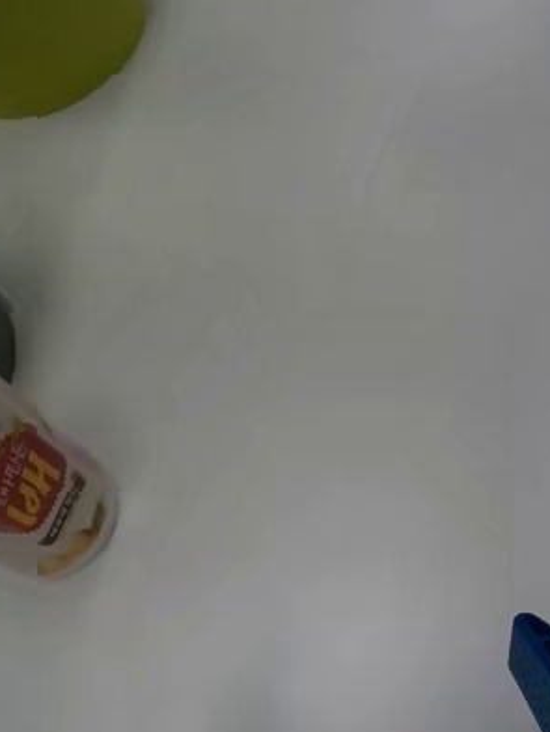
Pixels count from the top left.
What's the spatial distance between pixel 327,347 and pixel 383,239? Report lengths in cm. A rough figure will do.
7 centimetres
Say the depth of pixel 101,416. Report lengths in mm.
394 millimetres
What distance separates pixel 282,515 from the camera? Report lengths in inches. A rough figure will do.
14 inches
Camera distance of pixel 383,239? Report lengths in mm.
413 millimetres
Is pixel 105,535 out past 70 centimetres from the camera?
No
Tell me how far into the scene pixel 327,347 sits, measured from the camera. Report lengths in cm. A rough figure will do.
39 centimetres
